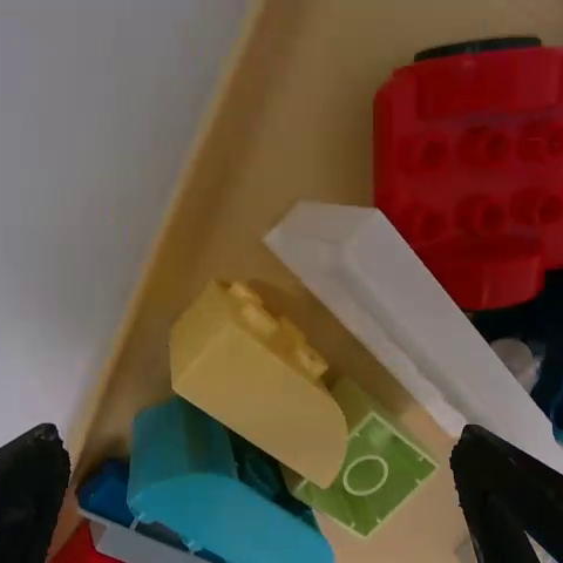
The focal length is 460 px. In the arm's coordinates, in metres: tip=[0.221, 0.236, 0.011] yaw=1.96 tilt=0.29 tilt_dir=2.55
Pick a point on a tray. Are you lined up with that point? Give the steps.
Tray: at (317, 130)
Going straight down, the gripper lands at: (247, 427)
Error right in the image: about 0.025 m
Error up in the image: about 0.064 m
Image right, in the arm's axes = (cos(yaw), sin(yaw)) = (cos(1.96), sin(1.96)) = (-0.379, 0.925)
Image up, in the arm's axes = (-sin(yaw), cos(yaw)) = (-0.925, -0.379)
Move = error right * image right + error up * image up = 0.025 * (-0.379, 0.925) + 0.064 * (-0.925, -0.379) = (-0.069, -0.001) m
Target = tip + move = (0.221, 0.236) + (-0.069, -0.001) = (0.152, 0.235) m
Distance to move = sqrt((-0.069)^2 + (-0.001)^2) = 0.069 m
Lined up (within 0.02 m)? 0.069 >= 0.02, so no
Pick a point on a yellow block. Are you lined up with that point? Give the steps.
Yellow block: at (257, 387)
Going straight down, the gripper lands at: (247, 427)
Error right in the image: about 0.002 m
Error up in the image: about 0.010 m
Image right, in the arm's axes = (cos(yaw), sin(yaw)) = (cos(1.96), sin(1.96)) = (-0.379, 0.925)
Image up, in the arm's axes = (-sin(yaw), cos(yaw)) = (-0.925, -0.379)
Move = error right * image right + error up * image up = 0.002 * (-0.379, 0.925) + 0.010 * (-0.925, -0.379) = (-0.010, -0.002) m
Target = tip + move = (0.221, 0.236) + (-0.010, -0.002) = (0.211, 0.234) m
Distance to move = sqrt((-0.010)^2 + (-0.002)^2) = 0.010 m
Lined up (within 0.02 m)? 0.010 < 0.02, so yes
